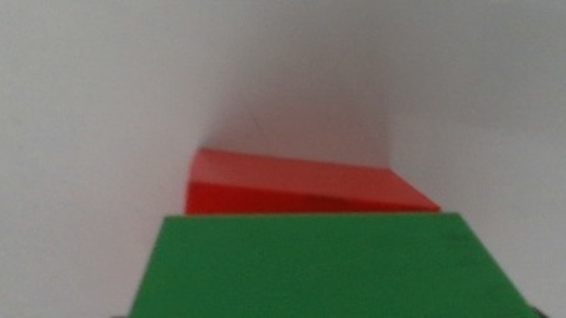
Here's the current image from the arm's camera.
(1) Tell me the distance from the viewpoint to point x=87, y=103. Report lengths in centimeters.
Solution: 18.2
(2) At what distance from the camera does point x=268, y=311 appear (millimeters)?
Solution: 103
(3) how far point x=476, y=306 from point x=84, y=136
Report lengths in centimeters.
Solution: 10.7
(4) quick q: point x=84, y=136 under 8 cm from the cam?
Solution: No.
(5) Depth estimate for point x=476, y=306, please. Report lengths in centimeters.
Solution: 10.9
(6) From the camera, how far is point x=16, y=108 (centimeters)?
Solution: 18.0
